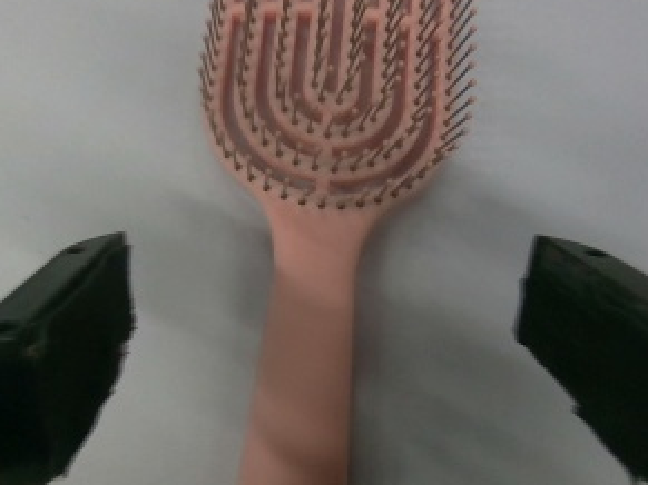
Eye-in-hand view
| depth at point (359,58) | 5.2 in |
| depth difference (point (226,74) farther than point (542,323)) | 1.6 in |
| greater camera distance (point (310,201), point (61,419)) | Point (310,201) |
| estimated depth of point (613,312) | 3.0 in |
